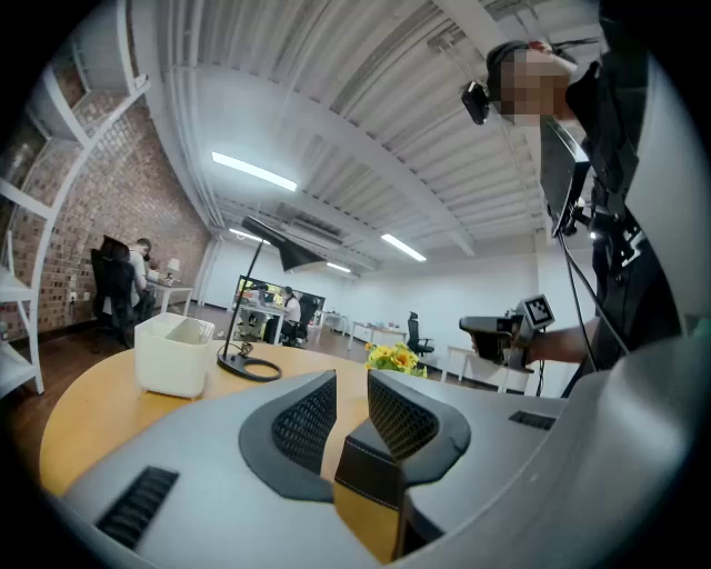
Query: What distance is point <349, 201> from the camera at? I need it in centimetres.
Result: ~314.2 centimetres.
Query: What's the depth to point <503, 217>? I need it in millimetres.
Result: ~2288 millimetres.
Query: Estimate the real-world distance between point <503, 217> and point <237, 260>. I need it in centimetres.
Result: ~722.1 centimetres.
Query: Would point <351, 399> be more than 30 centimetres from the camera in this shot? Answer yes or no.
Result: Yes.
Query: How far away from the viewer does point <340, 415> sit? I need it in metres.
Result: ~0.341 metres.
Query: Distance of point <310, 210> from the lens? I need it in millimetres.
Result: ~3240 millimetres.
